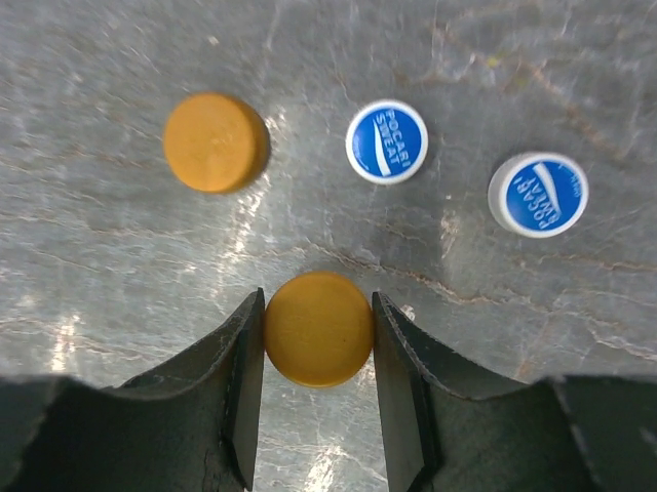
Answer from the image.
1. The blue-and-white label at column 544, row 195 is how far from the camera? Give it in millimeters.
137 mm
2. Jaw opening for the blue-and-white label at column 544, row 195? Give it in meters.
0.024 m
